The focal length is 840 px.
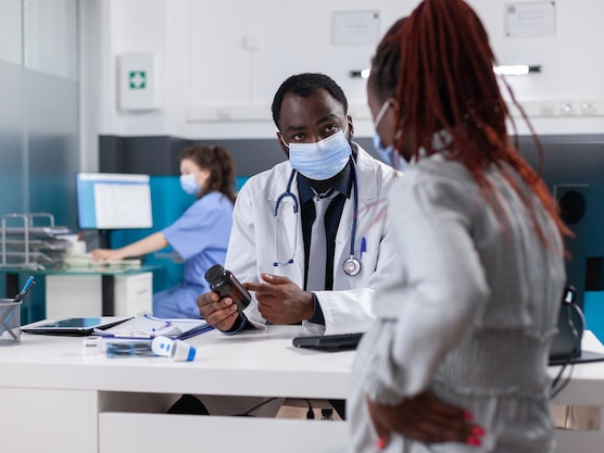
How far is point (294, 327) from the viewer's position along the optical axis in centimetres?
189

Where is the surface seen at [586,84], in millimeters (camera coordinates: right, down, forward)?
(1623, -813, 4775)

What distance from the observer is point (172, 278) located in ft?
17.3

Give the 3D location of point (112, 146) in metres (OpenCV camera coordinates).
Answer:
(-1.14, -0.48, 5.02)

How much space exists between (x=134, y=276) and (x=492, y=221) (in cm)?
333

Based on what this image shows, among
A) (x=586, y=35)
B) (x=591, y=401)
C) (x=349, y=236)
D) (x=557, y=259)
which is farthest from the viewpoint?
(x=586, y=35)

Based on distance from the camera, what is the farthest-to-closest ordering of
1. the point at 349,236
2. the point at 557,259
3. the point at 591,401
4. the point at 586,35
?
the point at 586,35, the point at 349,236, the point at 591,401, the point at 557,259

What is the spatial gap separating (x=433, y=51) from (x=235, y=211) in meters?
1.19

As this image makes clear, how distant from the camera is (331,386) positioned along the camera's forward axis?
4.60ft

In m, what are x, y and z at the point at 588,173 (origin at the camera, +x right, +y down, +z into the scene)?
(0.57, -0.11, 1.65)

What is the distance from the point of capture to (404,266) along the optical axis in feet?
3.13

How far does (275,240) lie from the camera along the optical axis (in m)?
2.04

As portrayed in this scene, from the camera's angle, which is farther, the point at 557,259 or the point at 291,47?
the point at 291,47

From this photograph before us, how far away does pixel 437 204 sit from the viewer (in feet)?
3.00

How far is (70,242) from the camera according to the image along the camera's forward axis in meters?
4.19

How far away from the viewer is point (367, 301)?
69.7 inches

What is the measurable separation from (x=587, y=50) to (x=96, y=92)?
2913 mm

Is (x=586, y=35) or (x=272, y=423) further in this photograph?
(x=586, y=35)

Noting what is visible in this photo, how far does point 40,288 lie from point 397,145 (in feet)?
13.0

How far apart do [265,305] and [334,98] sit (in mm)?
589

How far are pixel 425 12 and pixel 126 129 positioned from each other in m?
4.29

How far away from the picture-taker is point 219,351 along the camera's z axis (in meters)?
1.62

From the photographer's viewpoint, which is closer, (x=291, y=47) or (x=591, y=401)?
(x=591, y=401)
